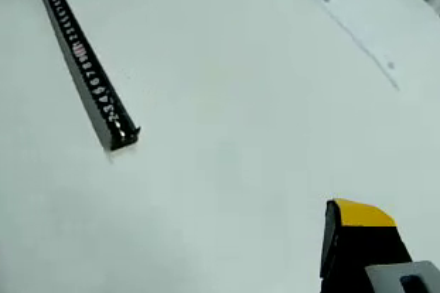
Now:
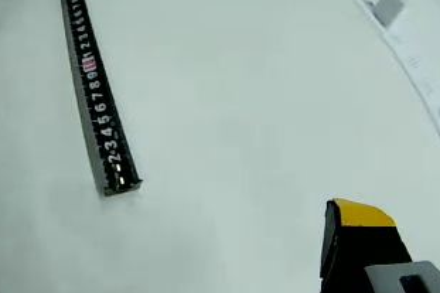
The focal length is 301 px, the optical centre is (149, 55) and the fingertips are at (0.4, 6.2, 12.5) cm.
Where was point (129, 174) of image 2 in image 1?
[128, 128]
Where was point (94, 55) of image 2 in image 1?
[83, 44]
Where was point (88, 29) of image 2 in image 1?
[74, 24]
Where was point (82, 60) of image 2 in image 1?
[73, 48]
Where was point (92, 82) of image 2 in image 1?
[86, 65]
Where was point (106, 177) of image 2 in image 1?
[111, 134]
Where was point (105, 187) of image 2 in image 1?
[111, 144]
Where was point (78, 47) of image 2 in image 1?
[67, 39]
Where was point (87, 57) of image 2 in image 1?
[76, 45]
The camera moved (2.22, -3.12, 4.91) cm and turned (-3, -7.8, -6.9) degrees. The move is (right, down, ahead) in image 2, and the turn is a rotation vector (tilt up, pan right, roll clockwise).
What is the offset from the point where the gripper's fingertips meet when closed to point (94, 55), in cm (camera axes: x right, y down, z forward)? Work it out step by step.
Same point in image 1: (83, 44)
Lens distortion: small
With the camera's turn undone = (83, 44) rotated by (3, 7.8, 6.9) degrees = (127, 23)
Disparity in x = 127 - 94 = 33 px
Pixels from centre = 127 - 149 = -22 px
Depth = (focal length * move right - pixels from centre * move ahead) / disparity = (301 * 2.22 - (-22) * 4.91) / 33 = (668.22 - (-108.02)) / 33 = 776.24 / 33 = 23.5 cm
Right of the camera = (x - centre x) * depth / focal length = (94 - 149) * 23.5 / 301 = -4.3 cm
Down from the camera = (y - centre y) * depth / focal length = (55 - 55) * 23.5 / 301 = 0.0 cm
Offset = (right, down, depth) - fingertips = (-4.3, 0.0, 23.5) - (0.4, 6.2, 12.5) = (-4.7, -6.2, 11.0) cm
Would the fingertips close on that exact spot? no
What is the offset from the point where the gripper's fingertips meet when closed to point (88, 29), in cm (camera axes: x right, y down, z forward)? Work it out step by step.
Same point in image 1: (74, 24)
Lens distortion: small
With the camera's turn undone = (74, 24) rotated by (3, 7.8, 6.9) degrees = (121, 3)
Disparity in x = 121 - 88 = 33 px
Pixels from centre = 121 - 149 = -28 px
Depth = (focal length * move right - pixels from centre * move ahead) / disparity = (301 * 2.22 - (-28) * 4.91) / 33 = (668.22 - (-137.48)) / 33 = 805.7 / 33 = 24.4 cm
Right of the camera ≈ -5.1 cm
Down from the camera ≈ -2.2 cm
Offset = (right, down, depth) - fingertips = (-5.1, -2.2, 24.4) - (0.4, 6.2, 12.5) = (-5.5, -8.4, 11.9) cm
Would the fingertips close on that exact spot? no
